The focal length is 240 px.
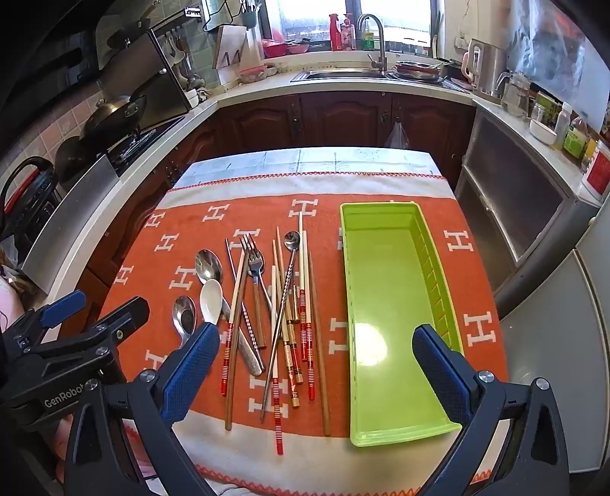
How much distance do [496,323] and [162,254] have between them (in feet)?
1.829

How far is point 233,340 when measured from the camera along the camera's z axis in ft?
0.865

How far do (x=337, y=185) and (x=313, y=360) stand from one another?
1.042ft

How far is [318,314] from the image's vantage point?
0.278 meters

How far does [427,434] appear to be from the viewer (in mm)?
150

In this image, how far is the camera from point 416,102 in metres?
0.716

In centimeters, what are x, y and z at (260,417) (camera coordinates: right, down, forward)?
(-6.1, 17.1, 21.1)

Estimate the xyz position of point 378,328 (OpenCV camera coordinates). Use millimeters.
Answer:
(75, 78, 262)

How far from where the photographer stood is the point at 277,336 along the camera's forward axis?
10.38 inches

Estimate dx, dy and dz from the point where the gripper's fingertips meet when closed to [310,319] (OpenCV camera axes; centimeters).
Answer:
(-0.7, 3.1, 14.5)

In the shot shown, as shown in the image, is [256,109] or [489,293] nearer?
[489,293]

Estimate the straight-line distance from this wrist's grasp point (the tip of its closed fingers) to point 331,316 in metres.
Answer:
0.154

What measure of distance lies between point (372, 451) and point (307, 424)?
7.7cm

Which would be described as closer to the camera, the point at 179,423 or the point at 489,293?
the point at 179,423

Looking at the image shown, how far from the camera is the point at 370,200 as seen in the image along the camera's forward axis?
0.398 m

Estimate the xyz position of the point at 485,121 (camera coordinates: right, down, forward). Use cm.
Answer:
(66.1, -54.7, 60.1)

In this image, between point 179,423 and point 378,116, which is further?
point 378,116

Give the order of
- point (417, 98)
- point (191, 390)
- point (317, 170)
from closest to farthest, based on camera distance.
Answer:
point (191, 390) < point (317, 170) < point (417, 98)

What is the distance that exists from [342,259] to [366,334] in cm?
11.4

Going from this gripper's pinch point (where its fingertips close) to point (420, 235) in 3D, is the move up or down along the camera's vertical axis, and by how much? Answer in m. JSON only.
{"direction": "up", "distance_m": 0.074}

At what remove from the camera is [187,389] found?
7.2 cm

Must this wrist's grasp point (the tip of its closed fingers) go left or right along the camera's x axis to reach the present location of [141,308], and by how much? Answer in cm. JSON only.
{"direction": "left", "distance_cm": 11.7}

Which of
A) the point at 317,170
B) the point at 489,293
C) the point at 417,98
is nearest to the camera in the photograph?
the point at 489,293

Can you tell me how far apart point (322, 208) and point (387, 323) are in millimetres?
224

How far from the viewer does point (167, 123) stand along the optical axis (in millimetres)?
670

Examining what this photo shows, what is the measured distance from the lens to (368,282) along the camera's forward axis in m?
0.300

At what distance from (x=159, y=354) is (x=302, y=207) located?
0.333 meters
